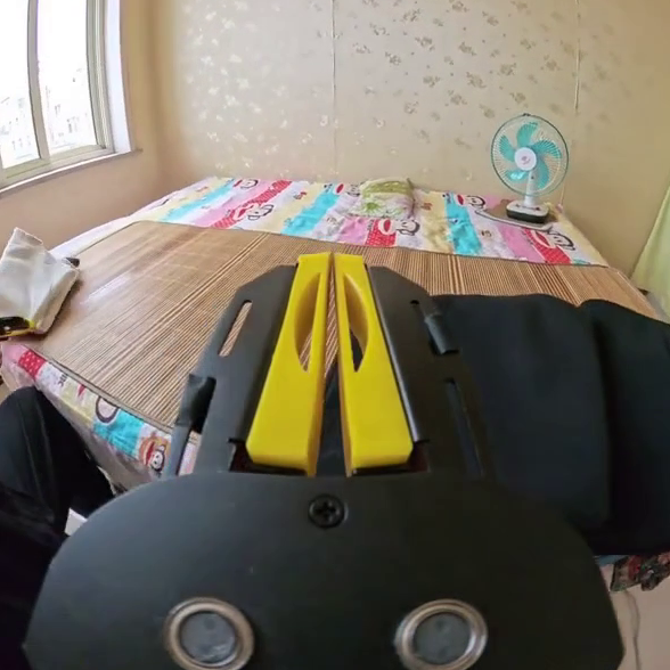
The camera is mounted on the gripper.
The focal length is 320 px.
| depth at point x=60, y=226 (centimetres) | 134.9 |
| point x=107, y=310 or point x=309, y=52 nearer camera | point x=107, y=310 |
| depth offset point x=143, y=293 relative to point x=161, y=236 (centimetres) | -31.1 |
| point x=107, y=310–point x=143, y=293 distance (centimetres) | 11.6 |
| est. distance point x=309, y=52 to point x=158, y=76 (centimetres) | 115.8 |
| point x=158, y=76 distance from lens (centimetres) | 152.2 |
